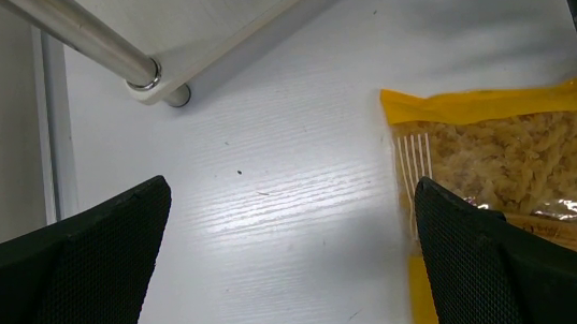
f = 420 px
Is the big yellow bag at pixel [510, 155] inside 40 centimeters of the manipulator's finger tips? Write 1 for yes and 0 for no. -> 1
